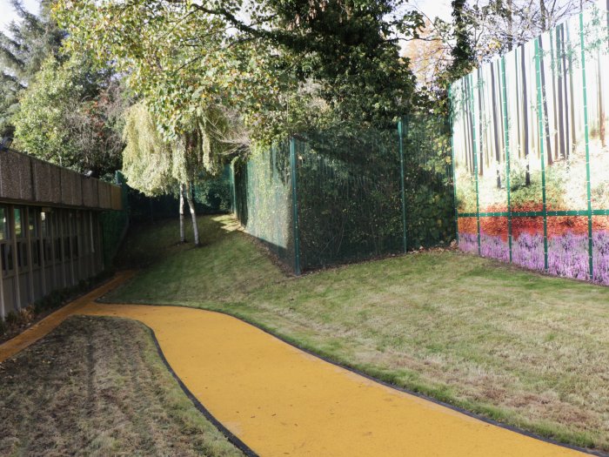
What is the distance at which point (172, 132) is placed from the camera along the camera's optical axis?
13.0 m

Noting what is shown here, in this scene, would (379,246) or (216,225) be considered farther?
(216,225)

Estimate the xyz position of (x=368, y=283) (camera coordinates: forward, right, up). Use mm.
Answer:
(10344, 1169, -1002)

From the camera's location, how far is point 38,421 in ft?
15.2

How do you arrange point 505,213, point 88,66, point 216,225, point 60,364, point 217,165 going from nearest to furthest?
point 60,364
point 505,213
point 217,165
point 216,225
point 88,66

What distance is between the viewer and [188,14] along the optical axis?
545 inches

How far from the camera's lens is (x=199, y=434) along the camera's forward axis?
4125 millimetres

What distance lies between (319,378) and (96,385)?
2232mm

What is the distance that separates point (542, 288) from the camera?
7.97 meters

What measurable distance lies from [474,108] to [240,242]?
9.88 meters

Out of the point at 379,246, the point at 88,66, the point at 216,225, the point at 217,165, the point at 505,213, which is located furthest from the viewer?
the point at 88,66

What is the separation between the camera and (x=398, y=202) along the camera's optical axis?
1260 centimetres

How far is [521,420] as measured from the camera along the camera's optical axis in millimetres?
4102

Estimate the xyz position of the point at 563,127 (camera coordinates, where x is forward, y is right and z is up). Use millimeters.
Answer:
(8508, 3891, 1517)

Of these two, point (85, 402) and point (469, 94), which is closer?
point (85, 402)

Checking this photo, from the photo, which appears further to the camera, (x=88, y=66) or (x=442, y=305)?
(x=88, y=66)

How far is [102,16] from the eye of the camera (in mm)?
12938

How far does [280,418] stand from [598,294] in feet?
16.2

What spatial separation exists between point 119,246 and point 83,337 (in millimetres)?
16240

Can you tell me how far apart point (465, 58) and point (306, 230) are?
6172 millimetres

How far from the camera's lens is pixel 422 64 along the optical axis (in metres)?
23.6

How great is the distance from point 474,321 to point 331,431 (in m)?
3.28

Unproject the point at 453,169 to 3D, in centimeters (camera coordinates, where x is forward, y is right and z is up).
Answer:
(1230, 324, 129)
